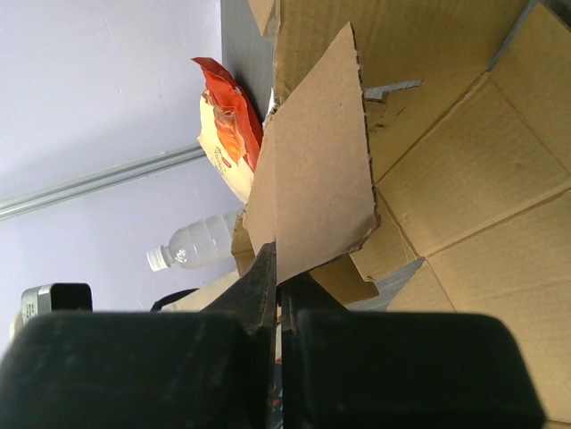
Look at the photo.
Which object has the greater depth, the spot at pixel (492, 189) or the spot at pixel (193, 229)?
[A] the spot at pixel (492, 189)
[B] the spot at pixel (193, 229)
-> [B] the spot at pixel (193, 229)
Which object has the greater depth, the spot at pixel (217, 264) or the spot at pixel (188, 231)?
[A] the spot at pixel (217, 264)
[B] the spot at pixel (188, 231)
-> [A] the spot at pixel (217, 264)
Which object has the greater depth, the spot at pixel (351, 76) or the spot at pixel (80, 117)?
[A] the spot at pixel (80, 117)
[B] the spot at pixel (351, 76)
-> [A] the spot at pixel (80, 117)
